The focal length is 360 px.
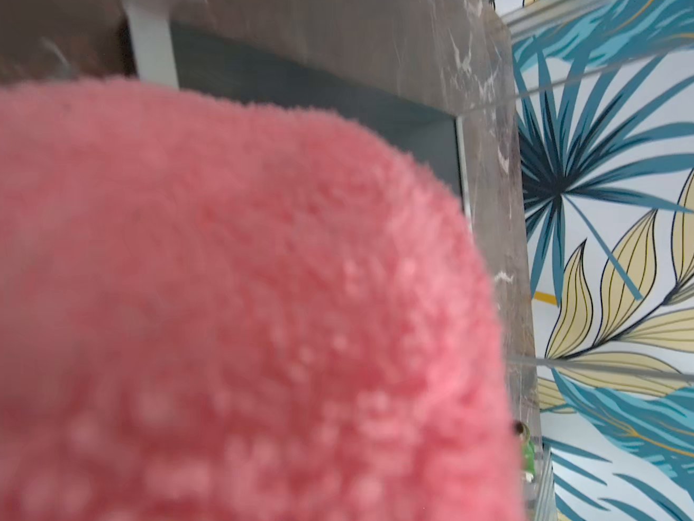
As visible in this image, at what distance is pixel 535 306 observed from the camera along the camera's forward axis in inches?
29.39

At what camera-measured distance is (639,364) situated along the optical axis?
0.677 metres

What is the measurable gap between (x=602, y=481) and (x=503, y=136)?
639 millimetres

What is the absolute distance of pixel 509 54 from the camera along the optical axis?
0.605 metres

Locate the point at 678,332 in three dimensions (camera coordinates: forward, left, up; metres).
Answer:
(0.643, -0.506, -0.106)

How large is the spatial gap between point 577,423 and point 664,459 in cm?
11.7

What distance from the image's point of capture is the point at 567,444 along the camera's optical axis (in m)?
0.763

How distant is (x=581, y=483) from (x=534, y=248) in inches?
17.34

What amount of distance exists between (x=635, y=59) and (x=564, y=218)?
0.767ft

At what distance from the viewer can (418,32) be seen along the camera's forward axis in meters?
0.300

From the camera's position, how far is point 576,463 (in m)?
0.761

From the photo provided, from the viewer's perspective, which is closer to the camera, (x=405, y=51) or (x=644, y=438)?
(x=405, y=51)

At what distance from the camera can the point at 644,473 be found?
707 millimetres

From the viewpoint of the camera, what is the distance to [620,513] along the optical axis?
0.738 m

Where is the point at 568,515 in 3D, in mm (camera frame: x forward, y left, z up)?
(785, -436, -482)

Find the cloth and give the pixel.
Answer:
(141, 336)

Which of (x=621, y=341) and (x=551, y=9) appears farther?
(x=621, y=341)

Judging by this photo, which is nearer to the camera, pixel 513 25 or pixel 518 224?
pixel 518 224
